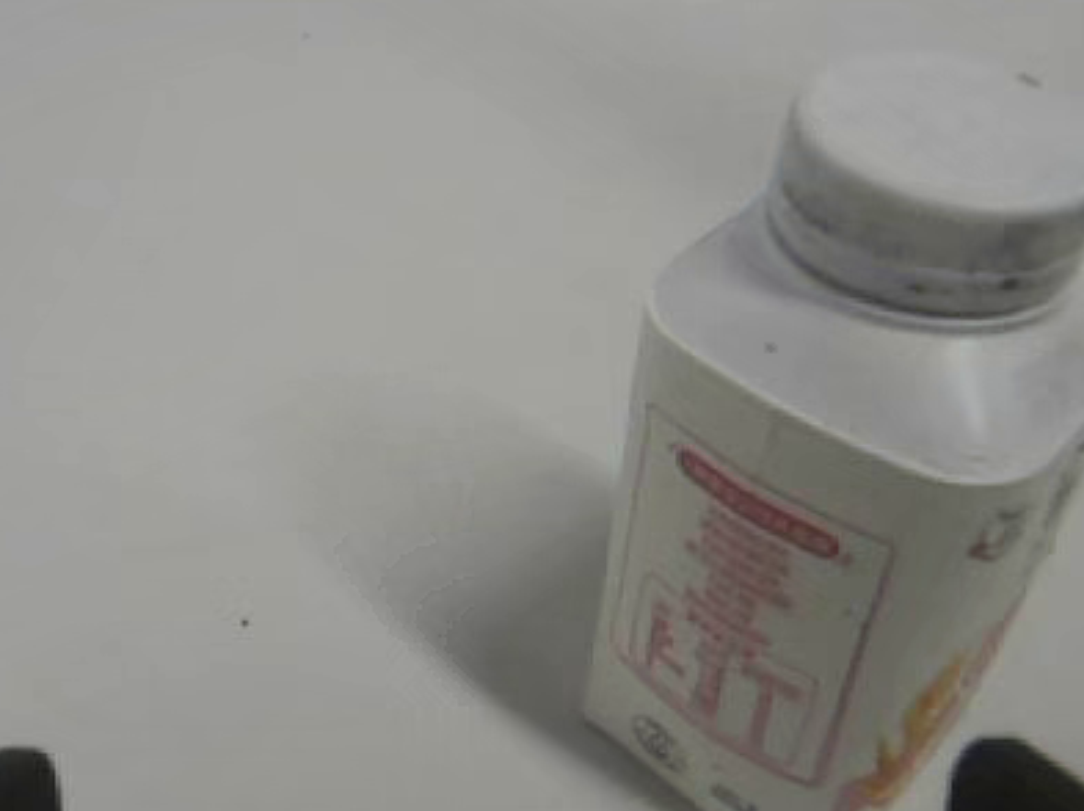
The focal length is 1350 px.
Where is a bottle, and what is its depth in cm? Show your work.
Location: (834, 602)
Edge pixels: (639, 342), (1048, 554)
Size in the image = √((1048 − 639)² + (554 − 342)²) = 461 px
Real size ≈ 6.3 cm
Distance = focal length × real size ÷ size in the image = 1350 × 6.3 ÷ 461 = 18.4 cm
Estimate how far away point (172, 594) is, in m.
0.258
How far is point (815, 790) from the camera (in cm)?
20.6
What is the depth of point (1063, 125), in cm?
16.5
